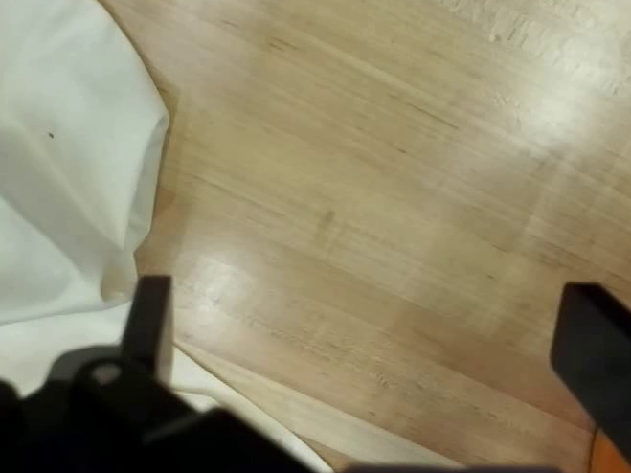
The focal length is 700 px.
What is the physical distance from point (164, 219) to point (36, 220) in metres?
0.100

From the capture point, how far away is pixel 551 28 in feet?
1.007

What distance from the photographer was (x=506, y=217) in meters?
0.344

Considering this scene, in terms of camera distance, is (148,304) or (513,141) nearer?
(148,304)

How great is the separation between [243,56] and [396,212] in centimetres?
10.3

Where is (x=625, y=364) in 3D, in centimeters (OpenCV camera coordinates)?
(5.8, 2.4, 14.0)

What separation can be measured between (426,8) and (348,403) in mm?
210

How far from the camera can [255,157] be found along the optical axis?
329 millimetres

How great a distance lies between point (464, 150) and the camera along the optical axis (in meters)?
0.329

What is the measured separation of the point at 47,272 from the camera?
0.235m

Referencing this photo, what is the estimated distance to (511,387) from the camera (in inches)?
15.21

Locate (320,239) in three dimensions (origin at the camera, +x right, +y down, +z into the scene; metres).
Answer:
(0.002, 0.002, 0.347)

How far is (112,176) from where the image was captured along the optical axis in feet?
0.958

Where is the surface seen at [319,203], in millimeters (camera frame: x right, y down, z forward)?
(1, -16, 339)

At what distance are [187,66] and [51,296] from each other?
127 mm

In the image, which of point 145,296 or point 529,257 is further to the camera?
point 529,257

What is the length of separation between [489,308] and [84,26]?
0.236m

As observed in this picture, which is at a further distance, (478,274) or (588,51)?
(478,274)

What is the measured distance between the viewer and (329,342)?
37.3 cm

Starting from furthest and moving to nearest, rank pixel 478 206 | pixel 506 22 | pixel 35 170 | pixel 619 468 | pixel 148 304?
pixel 619 468, pixel 478 206, pixel 506 22, pixel 35 170, pixel 148 304

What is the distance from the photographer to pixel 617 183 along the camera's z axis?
1.107ft

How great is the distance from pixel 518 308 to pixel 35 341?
9.28 inches

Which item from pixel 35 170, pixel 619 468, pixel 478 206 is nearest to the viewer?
pixel 35 170
